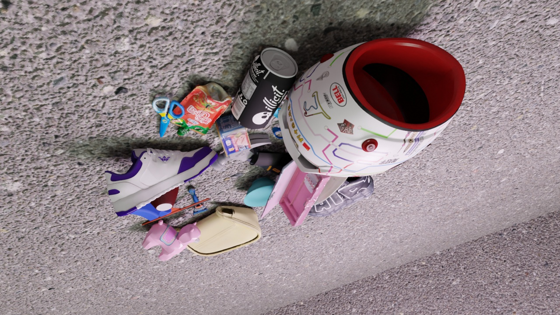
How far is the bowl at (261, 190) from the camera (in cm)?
111.4
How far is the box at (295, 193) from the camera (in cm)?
102.1
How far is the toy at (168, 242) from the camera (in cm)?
115.2
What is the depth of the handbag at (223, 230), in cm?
123.6
